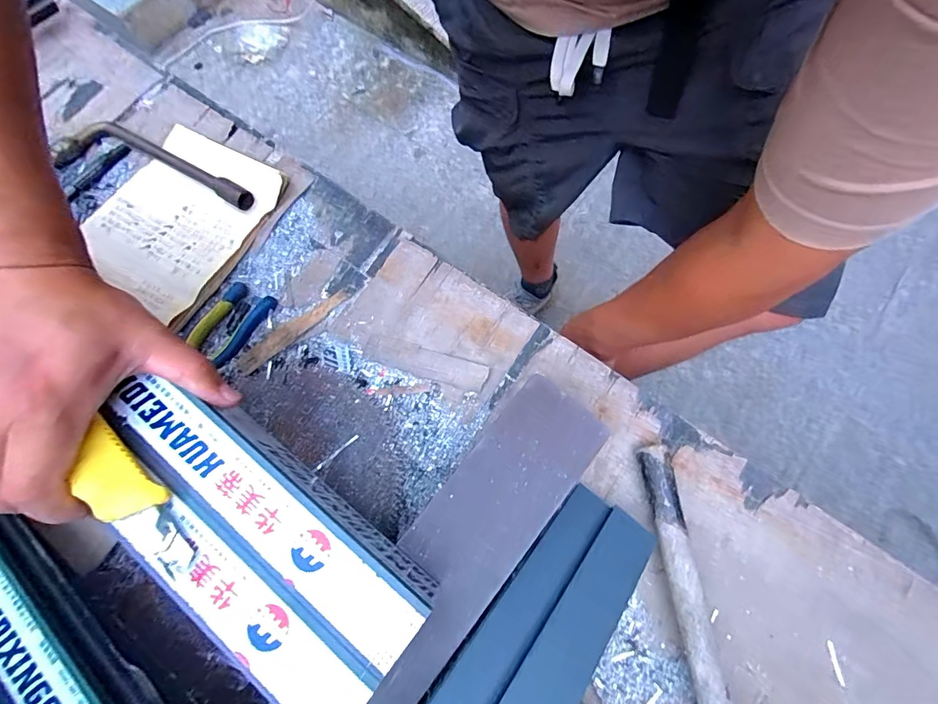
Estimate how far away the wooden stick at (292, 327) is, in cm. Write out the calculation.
Opposite edges: (236, 370), (345, 291)
Real size ≈ 14.9 cm
Size in the image = √((345 − 236)² + (370 − 291)²) = 135 px
Focal length ≈ 430 px
Depth = focal length × real size / size in the image = 430 × 14.9 / 135 = 47.5 cm
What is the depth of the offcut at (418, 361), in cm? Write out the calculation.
Opposite edges: (364, 345), (485, 381)
Real size ≈ 13.3 cm
Size in the image = √((485 − 364)² + (381 − 345)²) = 126 px
Depth = focal length × real size / size in the image = 430 × 13.3 / 126 = 45.4 cm
